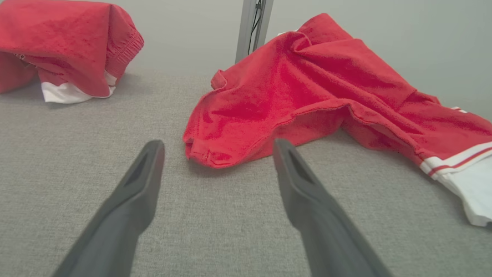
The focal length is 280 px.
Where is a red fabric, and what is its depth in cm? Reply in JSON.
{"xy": [61, 40], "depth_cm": 27.0}
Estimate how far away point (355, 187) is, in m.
0.238
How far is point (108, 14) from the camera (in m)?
0.274
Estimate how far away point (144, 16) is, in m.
0.660
